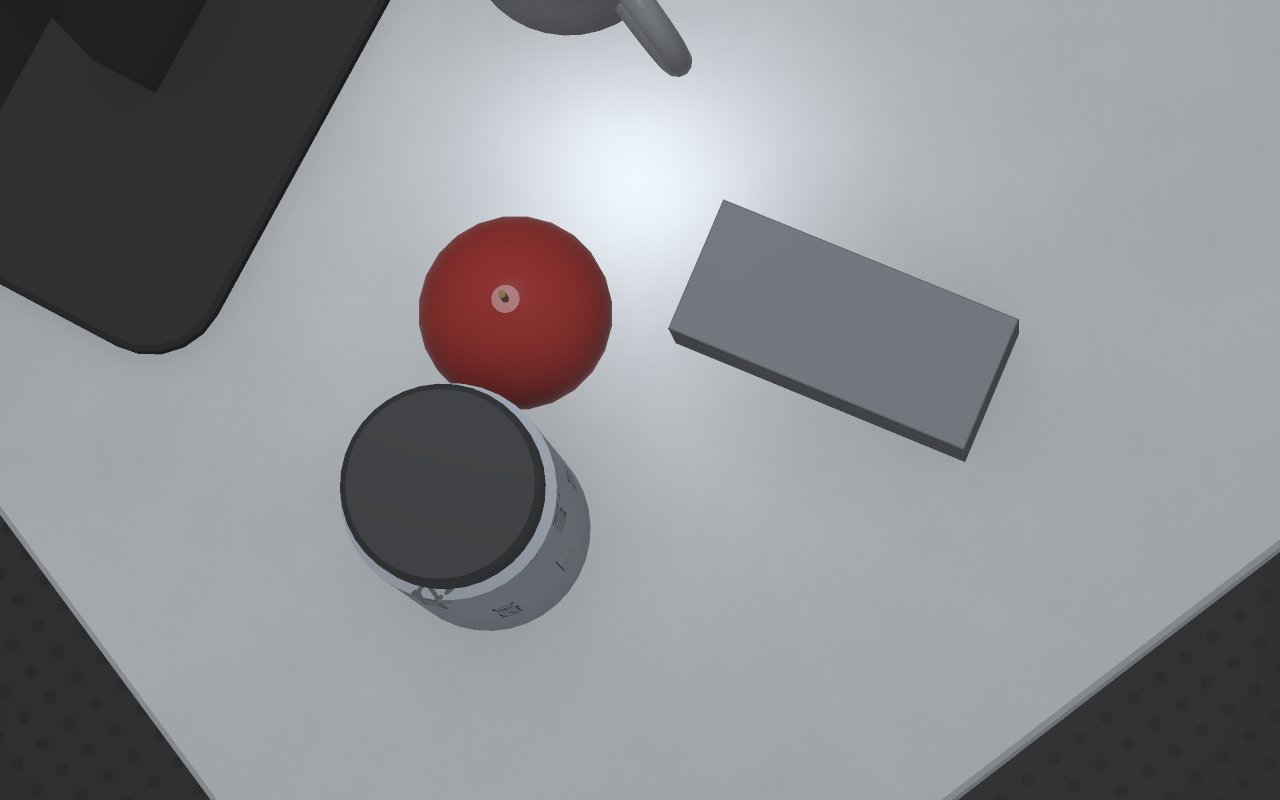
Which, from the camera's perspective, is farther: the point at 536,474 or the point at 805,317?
the point at 805,317

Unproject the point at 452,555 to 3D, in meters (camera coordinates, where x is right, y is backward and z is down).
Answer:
(-0.058, -1.379, 0.048)

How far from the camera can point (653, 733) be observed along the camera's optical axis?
150.3cm

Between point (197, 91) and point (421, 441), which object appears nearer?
point (421, 441)

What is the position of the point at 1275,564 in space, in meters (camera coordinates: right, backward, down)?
(0.320, -2.262, 0.083)

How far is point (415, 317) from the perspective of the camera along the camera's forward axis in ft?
5.018

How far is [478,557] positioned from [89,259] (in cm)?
22.8

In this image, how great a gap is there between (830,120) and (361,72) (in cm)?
16.2

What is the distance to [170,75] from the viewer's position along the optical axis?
5.046ft

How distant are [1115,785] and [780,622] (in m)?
0.782

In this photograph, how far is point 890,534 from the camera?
1.506 metres

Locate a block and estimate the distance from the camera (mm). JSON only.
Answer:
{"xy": [844, 330], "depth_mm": 1482}

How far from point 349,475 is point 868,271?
20.4 cm

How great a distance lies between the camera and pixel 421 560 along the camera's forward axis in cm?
137.9

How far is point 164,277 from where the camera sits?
5.015 feet

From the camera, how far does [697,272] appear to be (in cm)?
148.9

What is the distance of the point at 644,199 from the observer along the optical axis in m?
1.528
